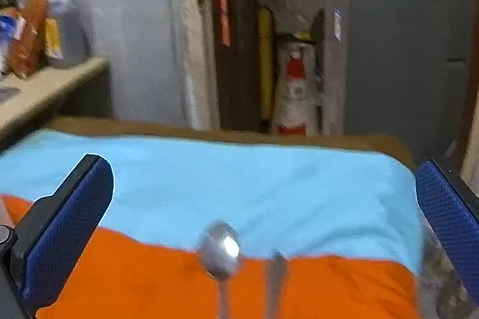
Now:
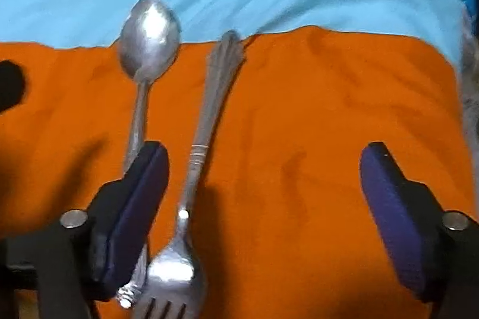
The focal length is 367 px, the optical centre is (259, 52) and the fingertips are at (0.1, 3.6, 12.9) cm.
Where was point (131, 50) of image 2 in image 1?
[213, 261]
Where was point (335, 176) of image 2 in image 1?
out of view
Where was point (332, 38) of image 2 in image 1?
[343, 262]
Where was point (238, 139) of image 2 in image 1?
[290, 316]
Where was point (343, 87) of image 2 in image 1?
[350, 289]
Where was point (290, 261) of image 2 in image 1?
out of view
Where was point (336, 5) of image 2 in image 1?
[346, 239]
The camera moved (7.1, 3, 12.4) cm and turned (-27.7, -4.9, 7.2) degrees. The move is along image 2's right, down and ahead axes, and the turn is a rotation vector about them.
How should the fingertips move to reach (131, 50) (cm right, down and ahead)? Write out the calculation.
Match in image 1: (213, 261)
Lens distortion: large, but it mostly cancels out here
Corrected for the turn = (213, 261) rotated by (27.7, 4.9, -7.2) degrees = (262, 66)
Disparity in x = 262 − 131 = 131 px
Pixels from centre = 262 − 259 = 3 px
Depth = (focal length × move right − pixels from centre × move ahead) ÷ disparity = (367 × 7.1 − 3 × 12.4) ÷ 131 = (2605.7 − 37.2) ÷ 131 = 2568.5 ÷ 131 = 19.6 cm
Right of the camera ≈ -7.2 cm
Down from the camera ≈ -0.1 cm
Offset = (right, down, depth) − fingertips = (-7.2, -0.1, 19.6) − (0.1, 3.6, 12.9) = (-7.3, -3.7, 6.7) cm
Would the fingertips close on that exact spot? no
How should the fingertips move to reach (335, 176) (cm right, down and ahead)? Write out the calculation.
Match in image 1: out of view, so can't triangulate
Depth ≈ 13.5 cm
Right of the camera ≈ 3.0 cm
Down from the camera ≈ 4.8 cm
Offset = (right, down, depth) − fingertips = (3.0, 4.8, 13.5) − (0.1, 3.6, 12.9) = (2.9, 1.2, 0.6) cm
Would the fingertips close on that exact spot? maybe
